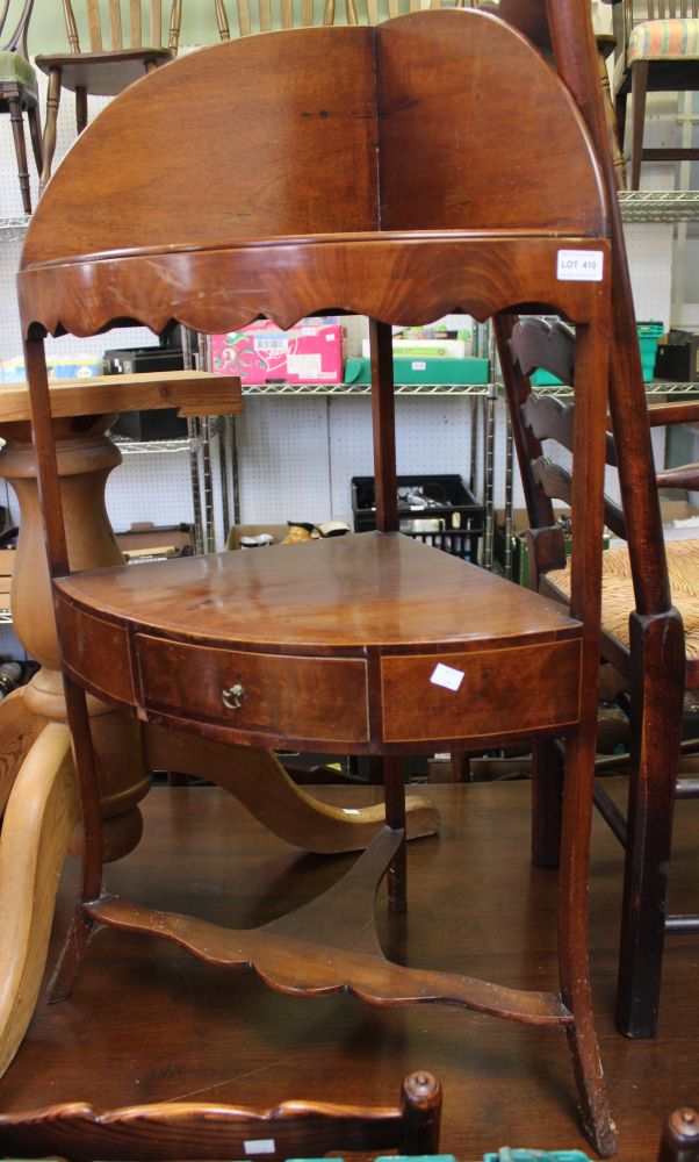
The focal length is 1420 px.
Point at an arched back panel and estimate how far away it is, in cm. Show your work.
Position in the image: (330, 141)
Edges: (51, 183), (576, 113)
Size in the image = √((576 − 51)² + (183 − 113)²) = 530 px
Actual size ≈ 64.7 cm
Distance from the camera = focal length × actual size / size in the image = 1420 × 64.7 / 530 = 173.3 cm
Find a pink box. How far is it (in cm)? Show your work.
Position in the image: (281, 353)
Edges: (211, 353), (341, 353)
Size in the image = 341 − 211 = 130 px
Actual size ≈ 28.0 cm
Distance from the camera = focal length × actual size / size in the image = 1420 × 28.0 / 130 = 305.8 cm
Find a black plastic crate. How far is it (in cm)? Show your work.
Position in the image: (431, 519)
Edges: (352, 493), (482, 526)
Size in the image = √((482 − 352)² + (526 − 493)²) = 134 px
Actual size ≈ 29.2 cm
Distance from the camera = focal length × actual size / size in the image = 1420 × 29.2 / 134 = 309.4 cm
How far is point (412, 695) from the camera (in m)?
1.454
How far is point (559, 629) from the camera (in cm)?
146.5
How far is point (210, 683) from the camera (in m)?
1.492
